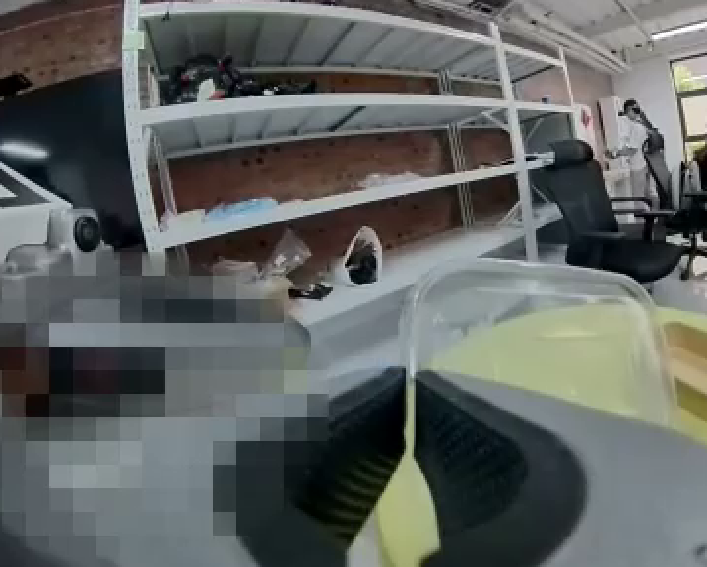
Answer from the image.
> closer one? the point at (440, 477) / the point at (227, 91)
the point at (440, 477)
> Is distance camera to the point at (406, 249) smaller than 120 cm? Return a boolean.
false
> Of the two, the point at (469, 388) and the point at (316, 343), which is closest to the camera?
the point at (469, 388)
> Am I right that the point at (526, 150) is closer to the camera than the point at (477, 231), or not? Return a boolean.
false
